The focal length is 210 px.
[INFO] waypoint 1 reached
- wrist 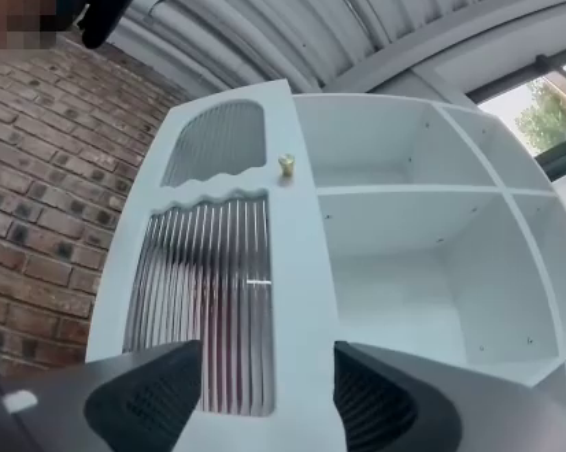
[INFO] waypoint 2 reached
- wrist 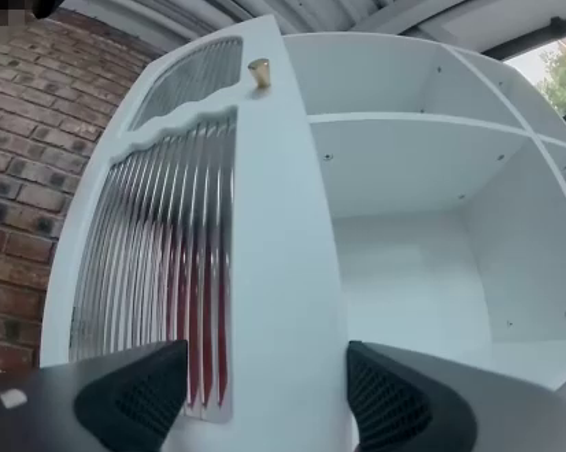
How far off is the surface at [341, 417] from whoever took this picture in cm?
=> 6.9 cm
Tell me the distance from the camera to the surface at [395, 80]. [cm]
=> 44.4 cm
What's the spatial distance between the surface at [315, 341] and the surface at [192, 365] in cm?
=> 7.0 cm
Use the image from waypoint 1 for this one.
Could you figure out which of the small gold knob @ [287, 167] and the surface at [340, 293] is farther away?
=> the surface at [340, 293]
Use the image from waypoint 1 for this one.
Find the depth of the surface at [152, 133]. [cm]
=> 67.9 cm
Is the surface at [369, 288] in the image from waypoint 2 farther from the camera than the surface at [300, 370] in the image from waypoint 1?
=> yes
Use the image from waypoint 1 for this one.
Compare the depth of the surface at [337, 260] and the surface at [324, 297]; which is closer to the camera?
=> the surface at [324, 297]
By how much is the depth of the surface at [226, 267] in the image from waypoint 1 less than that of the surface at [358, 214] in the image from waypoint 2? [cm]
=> 20.0 cm
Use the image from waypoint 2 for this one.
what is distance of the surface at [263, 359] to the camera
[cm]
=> 8.3 cm
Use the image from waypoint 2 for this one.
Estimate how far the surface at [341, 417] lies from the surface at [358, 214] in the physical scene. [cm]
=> 39.0 cm
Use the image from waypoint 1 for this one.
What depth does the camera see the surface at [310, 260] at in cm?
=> 19.6 cm
